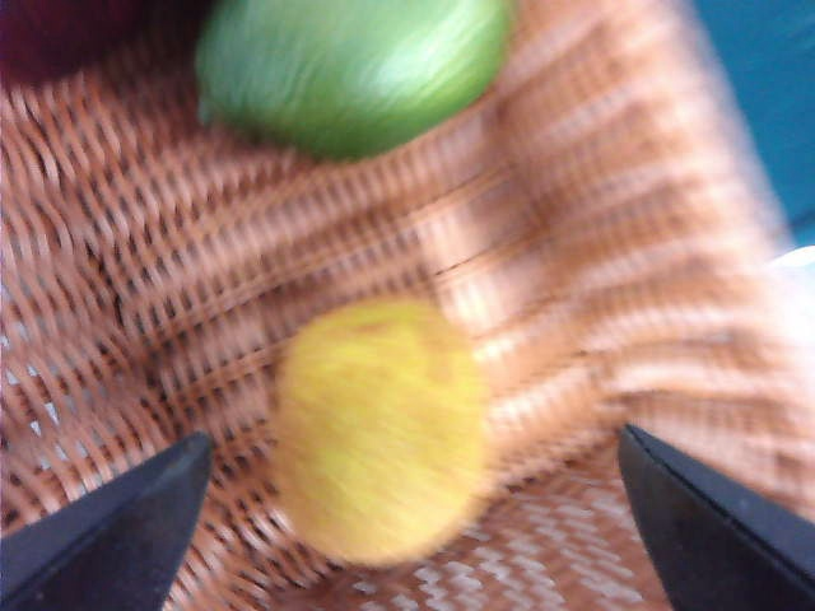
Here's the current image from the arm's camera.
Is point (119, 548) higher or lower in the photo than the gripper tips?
Lower
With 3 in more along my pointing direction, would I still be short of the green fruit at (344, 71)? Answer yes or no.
No
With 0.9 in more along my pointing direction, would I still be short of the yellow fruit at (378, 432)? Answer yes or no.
No
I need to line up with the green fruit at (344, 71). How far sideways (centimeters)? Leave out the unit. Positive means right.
-1.8
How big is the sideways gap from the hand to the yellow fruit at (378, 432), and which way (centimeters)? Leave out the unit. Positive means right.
-1.0
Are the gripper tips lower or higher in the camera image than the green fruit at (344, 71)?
Lower
